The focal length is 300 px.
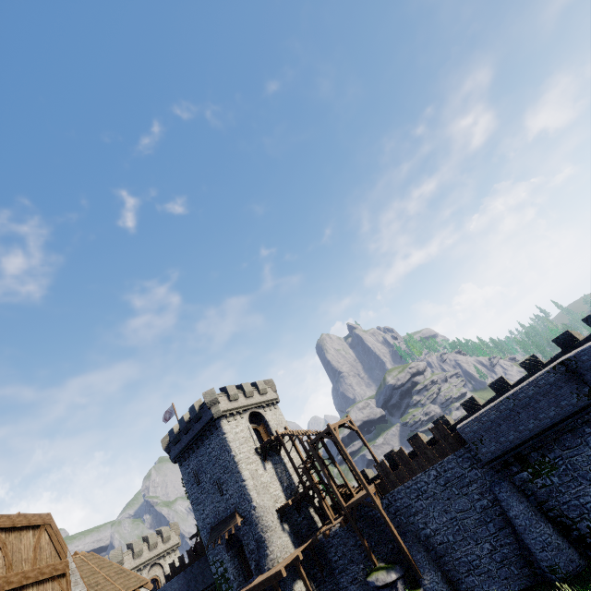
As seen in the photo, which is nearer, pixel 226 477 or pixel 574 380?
pixel 574 380

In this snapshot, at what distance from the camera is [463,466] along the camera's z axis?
21.6m

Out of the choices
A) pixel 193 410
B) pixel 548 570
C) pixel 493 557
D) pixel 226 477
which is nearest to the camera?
pixel 548 570

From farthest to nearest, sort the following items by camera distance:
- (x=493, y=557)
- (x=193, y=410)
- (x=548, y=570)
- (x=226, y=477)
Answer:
(x=193, y=410)
(x=226, y=477)
(x=493, y=557)
(x=548, y=570)

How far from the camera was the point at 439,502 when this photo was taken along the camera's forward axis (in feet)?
72.9

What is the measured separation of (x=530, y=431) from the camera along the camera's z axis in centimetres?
1925

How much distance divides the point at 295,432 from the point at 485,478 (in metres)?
17.8

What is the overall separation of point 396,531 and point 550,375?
16.8 meters

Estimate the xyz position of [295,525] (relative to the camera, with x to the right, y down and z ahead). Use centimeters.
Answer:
(-4, 2245, 2880)

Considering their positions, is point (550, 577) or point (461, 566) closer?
point (550, 577)

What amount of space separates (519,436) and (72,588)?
965 inches

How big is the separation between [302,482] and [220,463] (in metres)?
9.02

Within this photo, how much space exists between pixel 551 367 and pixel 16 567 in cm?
2717

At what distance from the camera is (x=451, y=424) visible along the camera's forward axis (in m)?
25.6

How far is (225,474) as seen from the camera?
30.8 meters

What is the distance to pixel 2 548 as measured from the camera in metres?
8.81

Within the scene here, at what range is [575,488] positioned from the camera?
18062mm

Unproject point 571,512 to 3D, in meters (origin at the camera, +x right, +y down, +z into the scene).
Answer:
(16.85, 13.24, 18.06)

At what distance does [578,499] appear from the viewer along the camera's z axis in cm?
1794

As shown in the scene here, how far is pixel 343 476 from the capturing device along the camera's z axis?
27891 millimetres

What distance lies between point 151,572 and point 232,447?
29379 mm

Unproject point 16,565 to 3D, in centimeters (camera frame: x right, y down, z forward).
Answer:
(-854, 826, 903)

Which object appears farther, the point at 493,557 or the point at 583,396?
the point at 493,557
